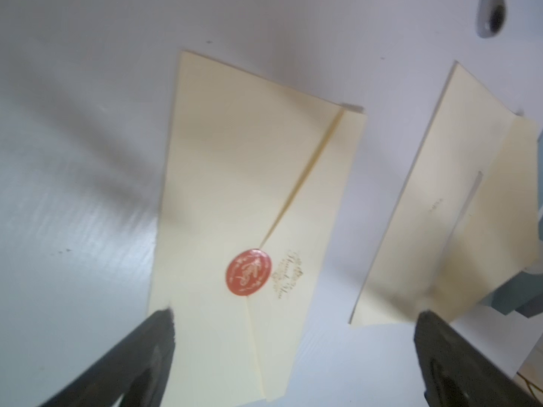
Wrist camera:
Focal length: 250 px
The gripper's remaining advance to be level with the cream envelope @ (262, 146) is 3 inches.
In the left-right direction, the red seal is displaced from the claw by 1 inch left.
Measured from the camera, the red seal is 6 inches away.
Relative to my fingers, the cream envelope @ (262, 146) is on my left.
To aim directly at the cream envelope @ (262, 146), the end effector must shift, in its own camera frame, up.
